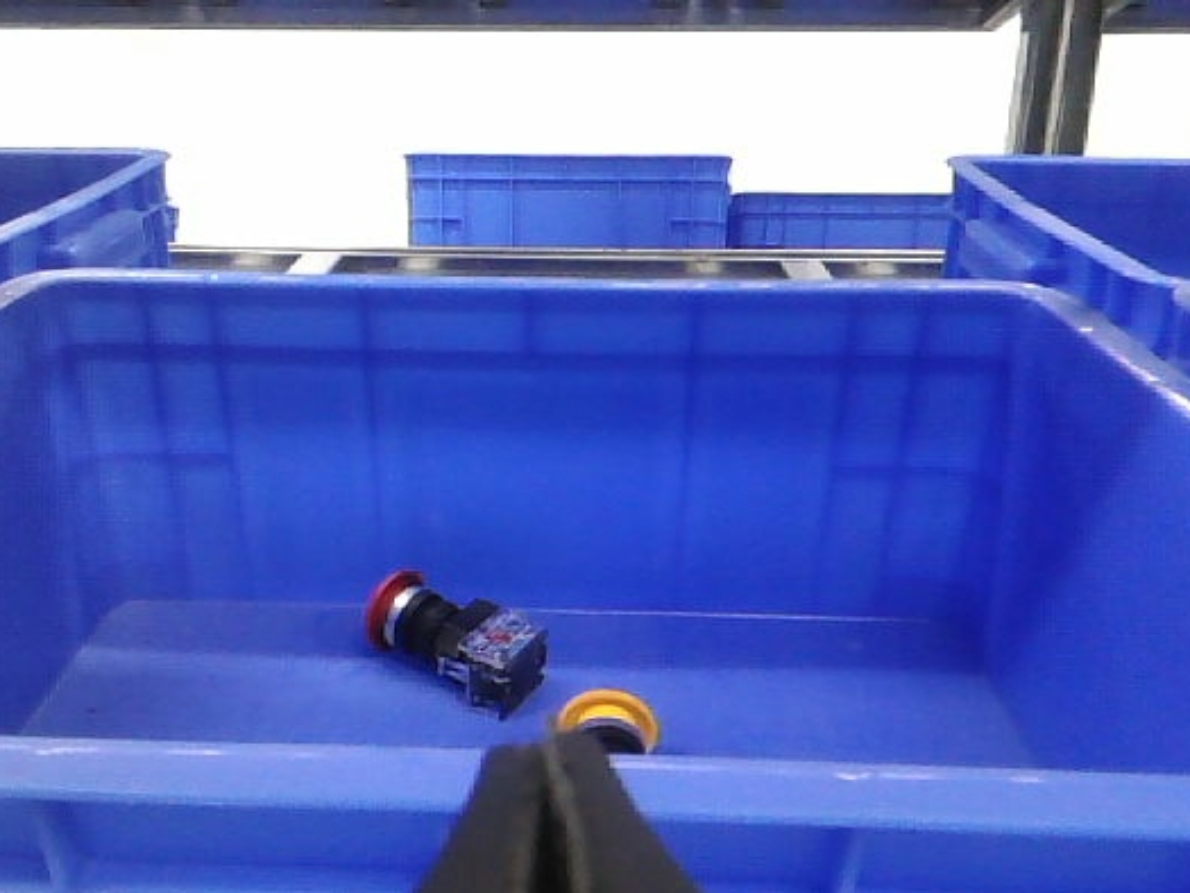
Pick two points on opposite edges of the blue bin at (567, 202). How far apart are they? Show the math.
Actual size ≈ 41.4 cm
Edges: (411, 200), (726, 203)
Size in pixels = √((726 − 411)² + (203 − 200)²) = 315 px
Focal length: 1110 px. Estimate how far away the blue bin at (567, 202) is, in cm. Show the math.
Distance = focal length × actual size ÷ size in pixels = 1110 × 41.4 ÷ 315 = 145.9 cm
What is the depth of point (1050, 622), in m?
0.425
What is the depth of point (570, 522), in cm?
50.8
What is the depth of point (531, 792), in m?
0.099
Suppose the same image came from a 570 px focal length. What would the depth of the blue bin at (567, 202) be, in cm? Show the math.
Distance = focal length × actual size ÷ size in pixels = 570 × 41.4 ÷ 315 = 74.9 cm
